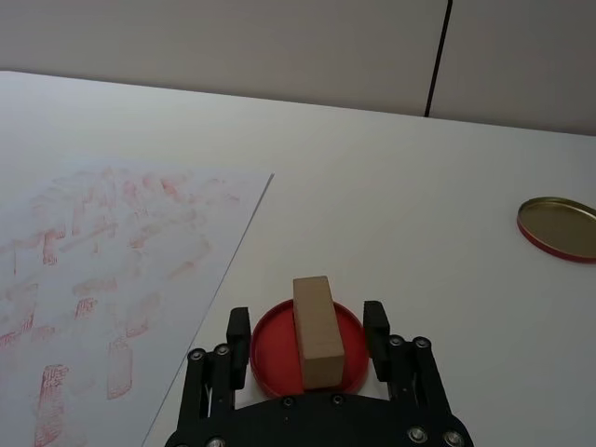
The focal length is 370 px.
**Question:** For this photo, is the spot at pixel 418,88 or the stamp at 317,338 closer to the camera? Tell me briefly.
**Answer:** Going with the stamp at 317,338.

**Question:** Checking: how far is the spot at pixel 374,281 from my camera right now, in cm? A rough figure will do. Answer in a sentence.
**Answer:** It's roughly 24 cm from the lens.

**Question:** How much further away from here is the spot at pixel 159,217 than the spot at pixel 546,374, in cm? A rough figure will do. Tell me briefly.
**Answer:** Looks like 10 cm.

**Question:** What distance is the spot at pixel 88,211 from the camera at, in cm? A rough figure will do. Tell me briefly.
**Answer:** 30 cm from the camera.

**Question:** At what distance from the camera does the spot at pixel 561,22 appear, in cm? A rough figure will do. Answer in a sentence.
**Answer:** Its depth is about 32 cm.

